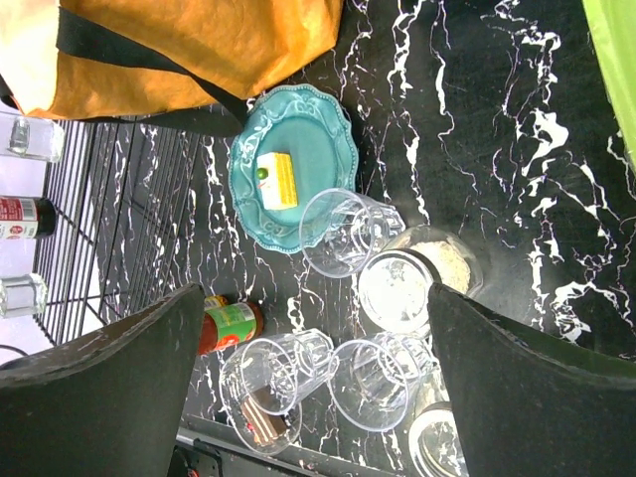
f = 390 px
Operator: Tell me if the surface at (245, 221) is farther away than the surface at (354, 97). Write 1 for yes and 0 for no.
Robot: 1
Operator: Estimate how far from the lens the surface at (76, 37) is.
Robot: about 307 millimeters
Operator: Say the depth of the surface at (556, 354).
Robot: about 80 millimeters
Operator: Need depth of the surface at (574, 169) from the camera.
Robot: about 326 millimeters
